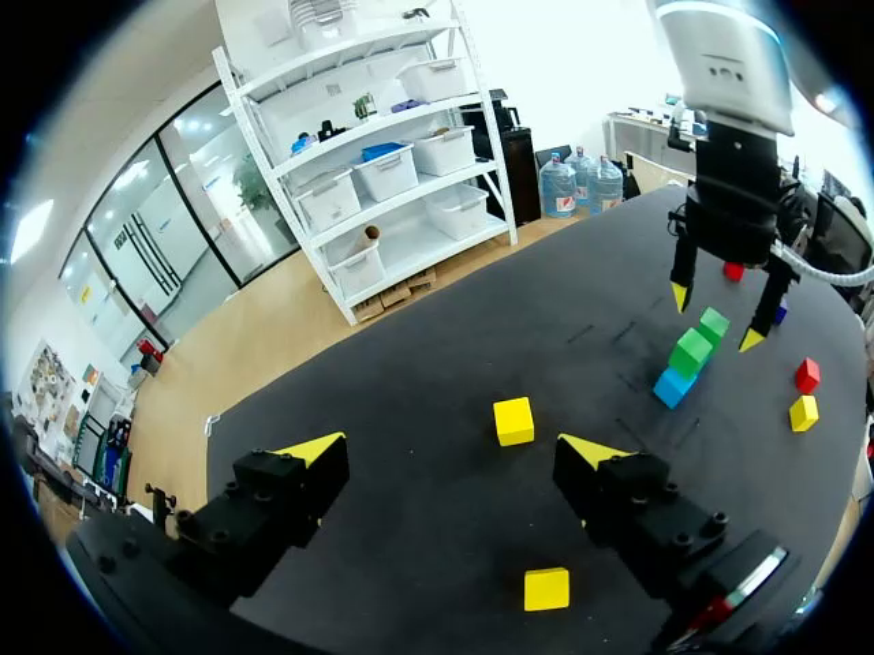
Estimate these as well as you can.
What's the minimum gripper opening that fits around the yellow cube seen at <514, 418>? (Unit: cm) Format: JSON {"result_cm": 2.9}
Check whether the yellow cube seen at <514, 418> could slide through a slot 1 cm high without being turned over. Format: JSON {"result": false}
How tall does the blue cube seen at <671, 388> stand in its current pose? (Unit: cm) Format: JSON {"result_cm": 3.2}
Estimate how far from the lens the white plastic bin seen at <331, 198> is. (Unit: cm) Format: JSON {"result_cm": 111.4}
